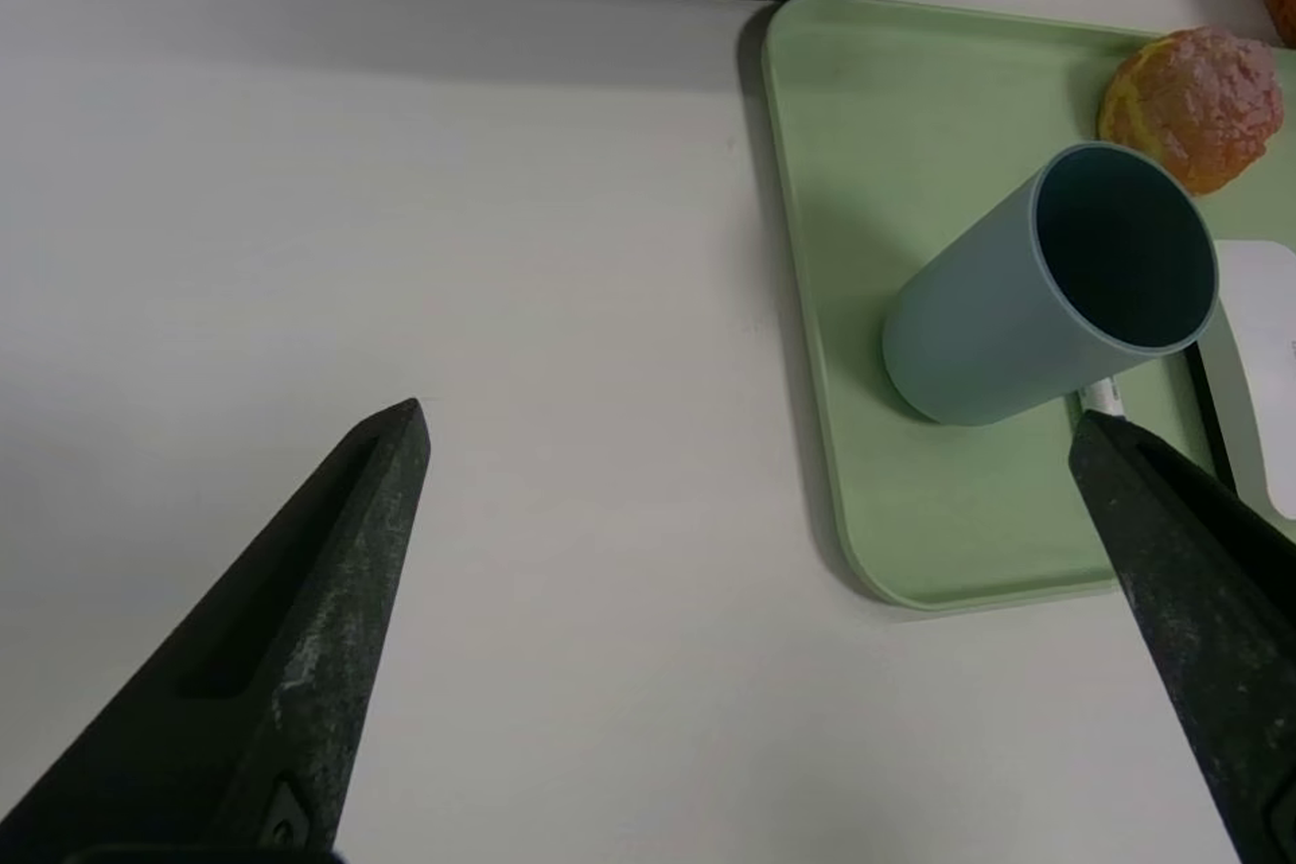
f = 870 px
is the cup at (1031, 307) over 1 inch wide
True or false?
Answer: True
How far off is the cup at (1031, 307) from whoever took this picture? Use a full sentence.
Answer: The camera is separated from the cup at (1031, 307) by 264 millimetres.
